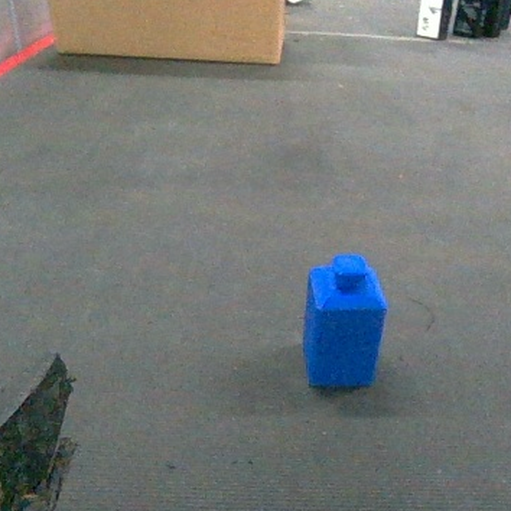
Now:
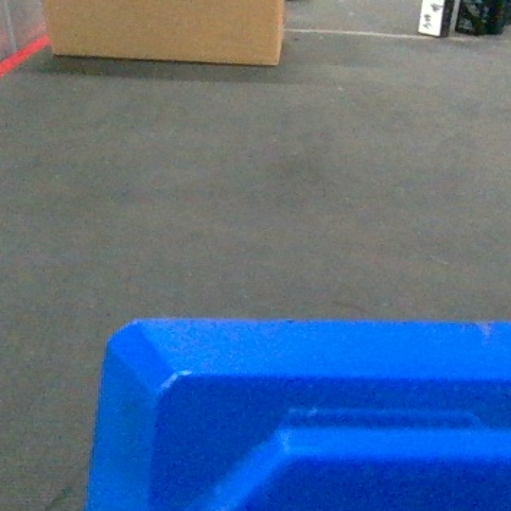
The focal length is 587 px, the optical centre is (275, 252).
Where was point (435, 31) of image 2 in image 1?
[433, 33]
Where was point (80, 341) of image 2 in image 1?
[86, 310]
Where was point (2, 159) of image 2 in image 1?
[8, 147]
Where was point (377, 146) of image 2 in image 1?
[376, 138]
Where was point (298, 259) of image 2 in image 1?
[298, 238]
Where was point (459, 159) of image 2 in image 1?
[457, 150]
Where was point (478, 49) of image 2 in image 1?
[476, 51]
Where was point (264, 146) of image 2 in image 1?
[266, 137]
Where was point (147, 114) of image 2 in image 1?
[151, 107]
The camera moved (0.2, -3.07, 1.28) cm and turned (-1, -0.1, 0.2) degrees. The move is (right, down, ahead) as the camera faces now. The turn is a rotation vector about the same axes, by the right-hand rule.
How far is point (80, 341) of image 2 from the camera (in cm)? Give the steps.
Match in image 1: (86, 310)
Lens distortion: small
Without the rotation = (86, 310) rotated by (1, 0.1, -0.2) degrees = (88, 300)
Shift in y = 300 - 341 = -41 px
Pixels from centre = 300 - 252 = 48 px
Depth = (focal length * move down - pixels from centre * move ahead) / shift = (587 * (-3.07) - 48 * 1.28) / (-41) = (-1802.09 - 61.44) / (-41) = -1863.53 / (-41) = 45.5 cm
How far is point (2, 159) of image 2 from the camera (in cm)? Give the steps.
Match in image 1: (8, 147)
Lens distortion: small
Without the rotation = (8, 147) rotated by (1, 0.1, -0.2) degrees = (8, 137)
Shift in y = 137 - 159 = -22 px
Pixels from centre = 137 - 252 = -115 px
Depth = (focal length * move down - pixels from centre * move ahead) / shift = (587 * (-3.07) - (-115) * 1.28) / (-22) = (-1802.09 - (-147.2)) / (-22) = -1654.89 / (-22) = 75.2 cm
